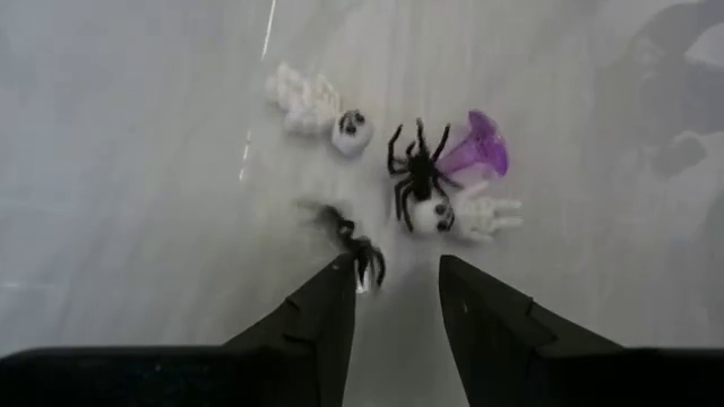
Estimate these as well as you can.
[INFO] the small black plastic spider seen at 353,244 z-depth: 11.1 cm
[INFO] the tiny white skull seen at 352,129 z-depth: 11.2 cm
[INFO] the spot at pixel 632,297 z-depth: 12.9 cm
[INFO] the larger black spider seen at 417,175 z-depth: 11.6 cm
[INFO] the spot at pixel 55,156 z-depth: 10.0 cm
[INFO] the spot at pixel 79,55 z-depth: 10.7 cm
